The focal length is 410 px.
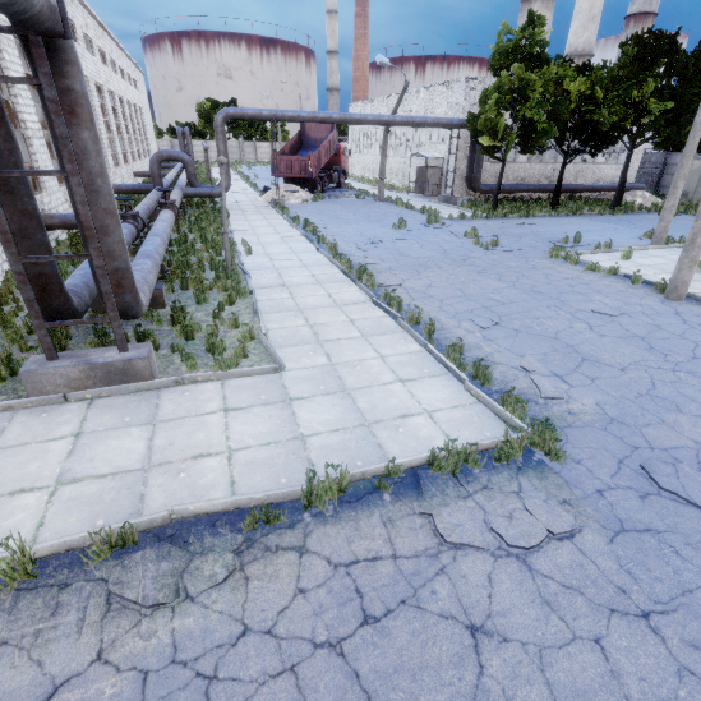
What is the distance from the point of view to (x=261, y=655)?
10.9ft

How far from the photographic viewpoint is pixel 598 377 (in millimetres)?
7406

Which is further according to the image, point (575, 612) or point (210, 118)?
point (210, 118)

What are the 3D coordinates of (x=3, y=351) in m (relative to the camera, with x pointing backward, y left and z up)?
(-7.67, 6.28, -0.03)

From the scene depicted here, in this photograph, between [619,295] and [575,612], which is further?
[619,295]

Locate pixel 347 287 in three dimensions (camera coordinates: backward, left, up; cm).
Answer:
(-1205, 6, 182)

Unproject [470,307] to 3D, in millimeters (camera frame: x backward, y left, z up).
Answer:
(-10702, -3178, 1139)

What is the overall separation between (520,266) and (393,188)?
26.6 meters

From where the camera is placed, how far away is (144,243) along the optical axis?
36.6 feet

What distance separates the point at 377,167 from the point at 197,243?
33.1 m

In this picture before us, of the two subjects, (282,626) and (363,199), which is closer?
(282,626)

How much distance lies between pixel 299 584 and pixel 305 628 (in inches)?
16.6

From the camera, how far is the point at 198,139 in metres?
75.5

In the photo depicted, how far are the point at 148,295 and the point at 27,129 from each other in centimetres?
1279

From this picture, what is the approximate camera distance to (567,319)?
994cm

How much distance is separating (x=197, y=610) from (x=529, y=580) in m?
3.13

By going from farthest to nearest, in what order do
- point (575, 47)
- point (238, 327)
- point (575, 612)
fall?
1. point (575, 47)
2. point (238, 327)
3. point (575, 612)

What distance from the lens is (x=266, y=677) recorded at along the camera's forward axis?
3171mm

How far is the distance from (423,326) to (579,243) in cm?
1285

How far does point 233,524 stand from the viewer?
4.50 metres

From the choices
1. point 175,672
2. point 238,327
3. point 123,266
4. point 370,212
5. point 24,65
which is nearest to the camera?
point 175,672

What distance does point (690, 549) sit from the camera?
13.6 feet

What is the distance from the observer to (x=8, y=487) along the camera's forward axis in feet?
16.5
